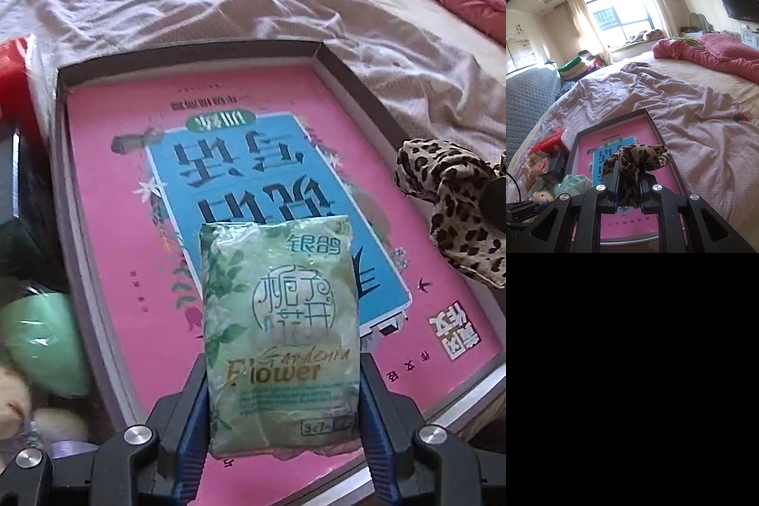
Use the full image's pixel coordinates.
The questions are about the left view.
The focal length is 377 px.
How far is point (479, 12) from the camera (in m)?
0.549
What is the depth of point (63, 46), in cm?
26.5
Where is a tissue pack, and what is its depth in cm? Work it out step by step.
Pixel: (282, 335)
Edges: (204, 341), (358, 333)
Size in the image = √((358 − 204)² + (341 − 333)²) = 154 px
Physical size ≈ 4.4 cm
Distance = focal length × physical size ÷ size in the image = 377 × 4.4 ÷ 154 = 10.8 cm
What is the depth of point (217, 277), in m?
0.109
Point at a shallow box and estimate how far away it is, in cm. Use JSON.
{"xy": [352, 101], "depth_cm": 28.3}
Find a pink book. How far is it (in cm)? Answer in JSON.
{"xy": [107, 132], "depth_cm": 21.7}
